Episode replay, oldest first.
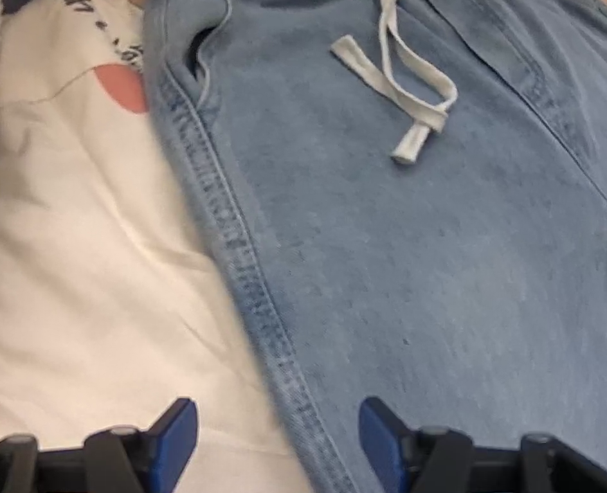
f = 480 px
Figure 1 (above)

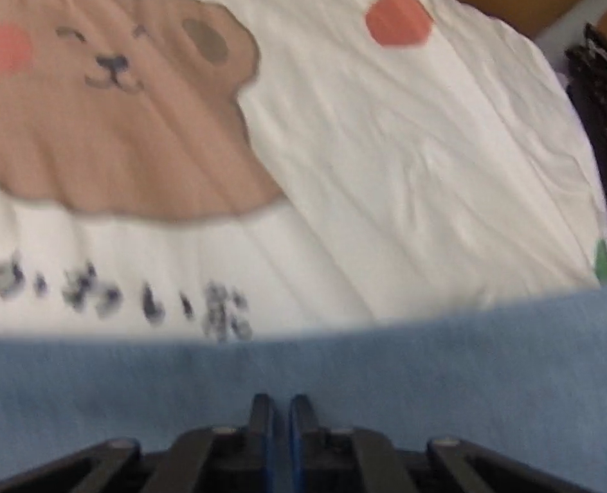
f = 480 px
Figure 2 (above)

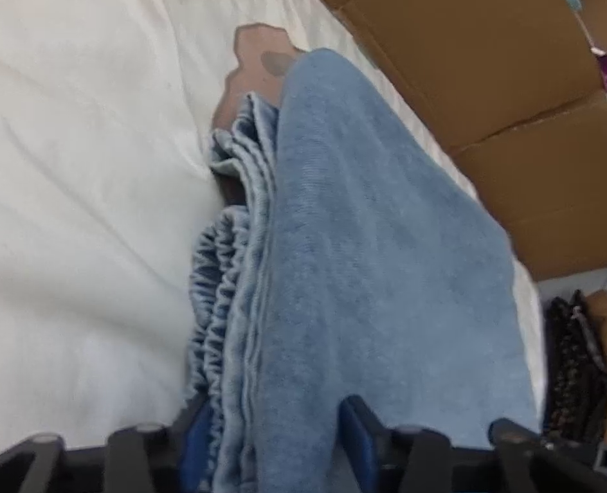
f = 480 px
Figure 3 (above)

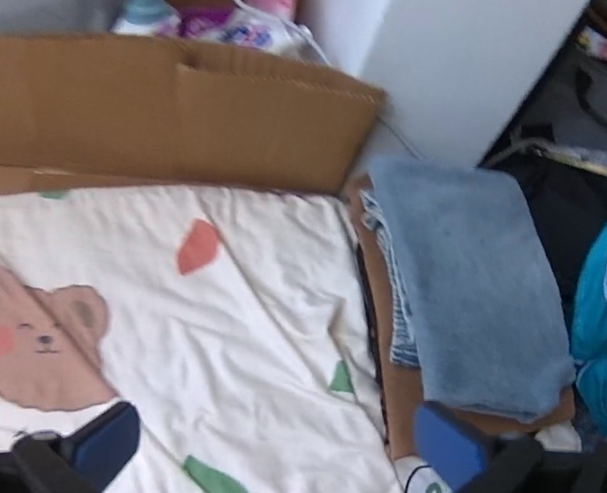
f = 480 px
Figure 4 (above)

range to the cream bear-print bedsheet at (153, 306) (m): 0.533
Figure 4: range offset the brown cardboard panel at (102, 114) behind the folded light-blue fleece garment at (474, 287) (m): 0.075
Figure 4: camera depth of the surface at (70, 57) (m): 0.493
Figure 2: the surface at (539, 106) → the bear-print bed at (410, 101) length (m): 0.178
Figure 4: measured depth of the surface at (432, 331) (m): 0.431
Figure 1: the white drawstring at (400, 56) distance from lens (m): 0.301
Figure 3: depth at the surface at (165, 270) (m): 0.180
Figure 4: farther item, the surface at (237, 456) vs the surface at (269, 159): surface at (269, 159)
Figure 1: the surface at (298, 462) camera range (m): 0.191
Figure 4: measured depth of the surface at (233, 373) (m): 0.509
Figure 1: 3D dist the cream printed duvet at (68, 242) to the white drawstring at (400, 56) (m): 0.236
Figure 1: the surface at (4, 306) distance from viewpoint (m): 0.177
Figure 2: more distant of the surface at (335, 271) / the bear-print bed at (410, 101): bear-print bed at (410, 101)
